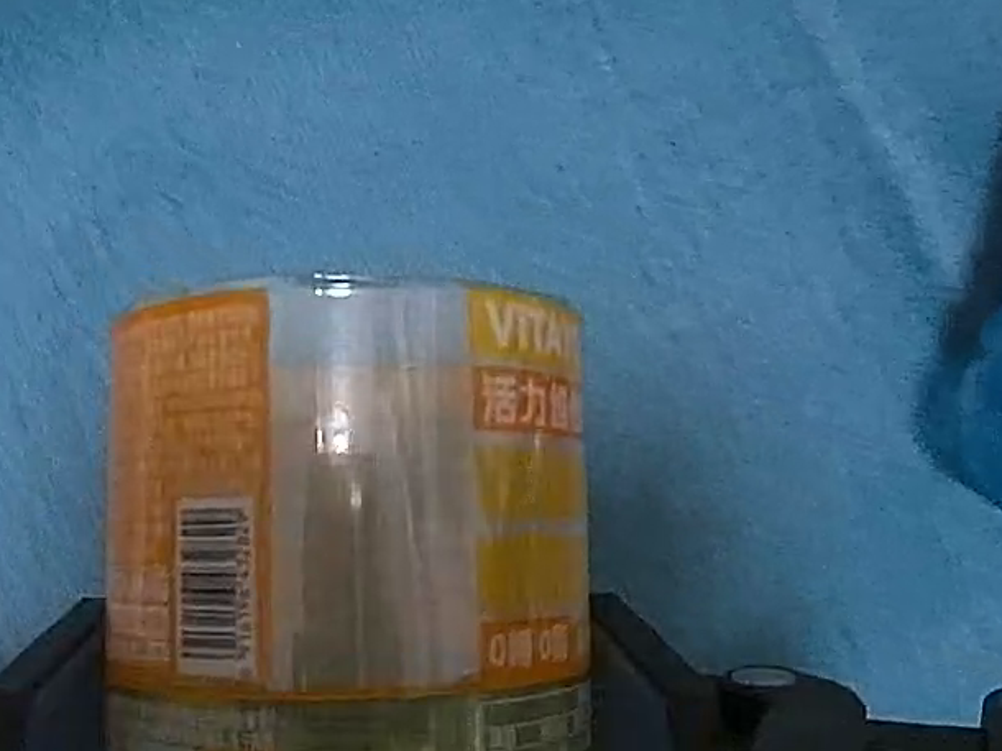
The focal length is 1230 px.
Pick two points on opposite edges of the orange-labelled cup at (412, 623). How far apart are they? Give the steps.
True span ≈ 5.1 cm
Endpoints: (109, 623), (588, 623)
Span in pixels = 588 − 109 = 479 px
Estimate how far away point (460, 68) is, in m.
0.21
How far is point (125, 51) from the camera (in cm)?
20.7
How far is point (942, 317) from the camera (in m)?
0.20
